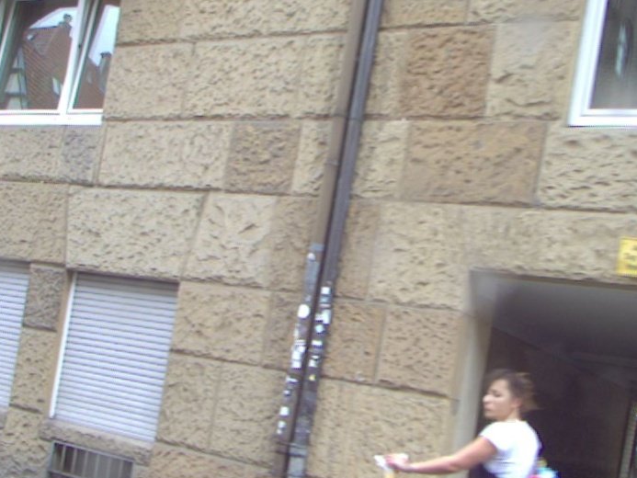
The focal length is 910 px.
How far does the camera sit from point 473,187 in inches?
268

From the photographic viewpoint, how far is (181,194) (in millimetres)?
8223

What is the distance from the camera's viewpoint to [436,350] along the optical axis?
21.8ft

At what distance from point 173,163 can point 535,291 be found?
133 inches

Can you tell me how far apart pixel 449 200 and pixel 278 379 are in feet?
6.30

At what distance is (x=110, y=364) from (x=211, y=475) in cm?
163

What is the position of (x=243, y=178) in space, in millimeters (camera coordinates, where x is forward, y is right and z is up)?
(7882, -642, 476)

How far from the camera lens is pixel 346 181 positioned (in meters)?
7.21

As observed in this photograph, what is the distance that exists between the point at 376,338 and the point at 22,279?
4.12 metres

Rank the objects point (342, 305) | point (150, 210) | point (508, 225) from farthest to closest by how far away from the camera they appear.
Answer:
1. point (150, 210)
2. point (342, 305)
3. point (508, 225)

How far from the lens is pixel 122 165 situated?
8.60 metres

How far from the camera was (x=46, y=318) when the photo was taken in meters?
8.72

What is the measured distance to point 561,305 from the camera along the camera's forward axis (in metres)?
7.79

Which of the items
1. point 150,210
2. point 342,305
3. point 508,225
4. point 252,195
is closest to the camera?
point 508,225

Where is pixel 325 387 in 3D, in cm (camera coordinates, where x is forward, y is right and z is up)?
(702, 6, -112)

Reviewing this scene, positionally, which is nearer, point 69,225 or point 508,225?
point 508,225

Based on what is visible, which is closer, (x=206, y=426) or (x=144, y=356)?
(x=206, y=426)

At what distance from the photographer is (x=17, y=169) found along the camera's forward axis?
932 centimetres

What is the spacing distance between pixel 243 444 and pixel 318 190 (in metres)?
2.08

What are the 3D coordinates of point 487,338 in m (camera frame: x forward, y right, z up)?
(7.11, 1.33, -0.76)

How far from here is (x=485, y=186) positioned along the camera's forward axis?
6.79 m

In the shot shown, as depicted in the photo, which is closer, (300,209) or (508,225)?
(508,225)

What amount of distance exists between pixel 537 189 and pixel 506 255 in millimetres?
490
